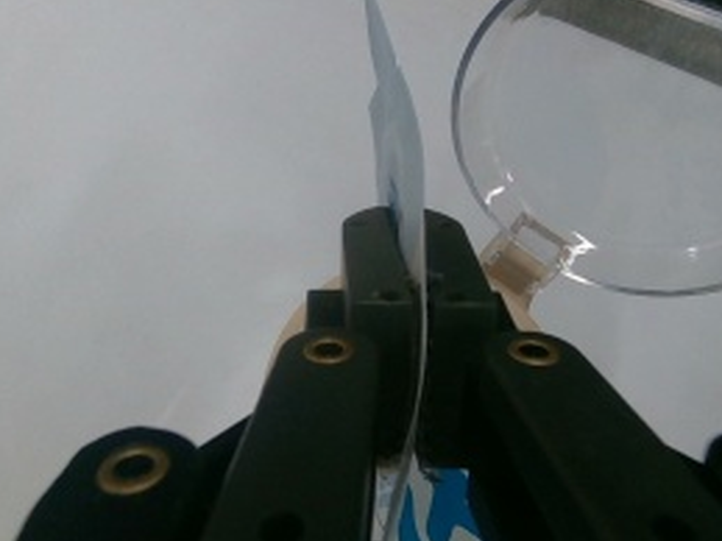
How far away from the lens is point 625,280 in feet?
0.478

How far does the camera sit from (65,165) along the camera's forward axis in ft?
0.861

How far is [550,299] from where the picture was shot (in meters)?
0.278

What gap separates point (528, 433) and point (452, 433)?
2.7 cm

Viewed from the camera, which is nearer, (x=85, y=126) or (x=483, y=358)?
(x=483, y=358)

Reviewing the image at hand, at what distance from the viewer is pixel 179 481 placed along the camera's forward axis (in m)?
0.060

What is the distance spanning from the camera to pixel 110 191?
0.261m

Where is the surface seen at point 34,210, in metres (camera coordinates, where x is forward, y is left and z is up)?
(0.252, 0.137, 0.025)

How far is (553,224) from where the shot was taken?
0.505 ft

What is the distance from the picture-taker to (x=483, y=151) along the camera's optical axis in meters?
0.145

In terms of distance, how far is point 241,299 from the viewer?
9.89 inches

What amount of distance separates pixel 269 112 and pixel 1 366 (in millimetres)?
160

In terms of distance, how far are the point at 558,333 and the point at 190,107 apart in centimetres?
20.0

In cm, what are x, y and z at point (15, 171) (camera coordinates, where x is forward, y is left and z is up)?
(25.7, 14.8, 4.3)

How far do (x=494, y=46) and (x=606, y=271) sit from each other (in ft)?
0.200

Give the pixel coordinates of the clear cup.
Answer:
(667, 112)

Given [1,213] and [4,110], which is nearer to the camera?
[1,213]

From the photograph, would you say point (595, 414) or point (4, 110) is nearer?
point (595, 414)
